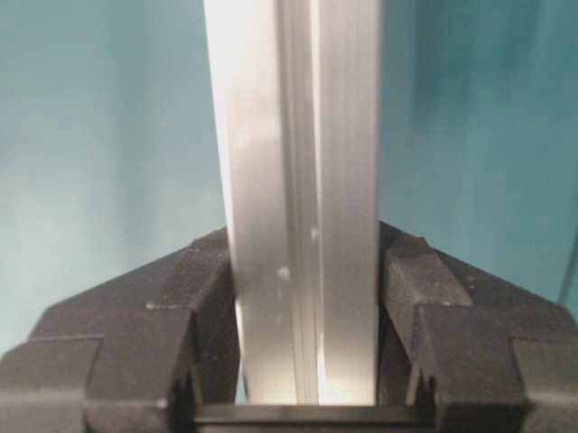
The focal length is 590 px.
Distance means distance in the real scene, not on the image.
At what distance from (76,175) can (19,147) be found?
1.34 inches

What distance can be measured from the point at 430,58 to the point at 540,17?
54 millimetres

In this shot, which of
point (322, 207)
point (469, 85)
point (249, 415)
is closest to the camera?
point (249, 415)

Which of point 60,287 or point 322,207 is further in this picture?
point 60,287

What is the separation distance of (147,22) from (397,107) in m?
0.135

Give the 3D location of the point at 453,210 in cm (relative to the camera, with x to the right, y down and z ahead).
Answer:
(9.4, -0.8, 32.8)

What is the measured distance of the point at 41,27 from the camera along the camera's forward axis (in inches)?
11.74

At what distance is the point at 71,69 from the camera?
0.307 meters

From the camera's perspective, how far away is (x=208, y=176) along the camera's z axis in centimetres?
32.9

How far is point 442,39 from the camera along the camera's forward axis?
29.0 cm

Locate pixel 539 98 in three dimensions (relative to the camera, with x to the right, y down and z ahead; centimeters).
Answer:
(13.0, -6.5, 30.0)

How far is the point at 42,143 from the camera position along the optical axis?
0.326m

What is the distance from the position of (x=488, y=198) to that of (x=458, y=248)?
0.110 feet

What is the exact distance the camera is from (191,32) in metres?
0.296

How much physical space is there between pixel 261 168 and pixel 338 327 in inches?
1.49

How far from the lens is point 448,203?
32.6 cm

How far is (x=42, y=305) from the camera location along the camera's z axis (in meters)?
0.372

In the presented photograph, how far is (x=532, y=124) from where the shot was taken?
0.306 meters

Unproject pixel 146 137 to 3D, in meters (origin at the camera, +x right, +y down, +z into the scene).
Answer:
(-0.076, -0.048, 0.322)

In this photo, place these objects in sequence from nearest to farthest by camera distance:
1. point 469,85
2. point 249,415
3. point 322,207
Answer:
point 249,415 < point 322,207 < point 469,85

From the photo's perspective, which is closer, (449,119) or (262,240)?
(262,240)

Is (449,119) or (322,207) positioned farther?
(449,119)

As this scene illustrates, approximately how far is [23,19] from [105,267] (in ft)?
0.477
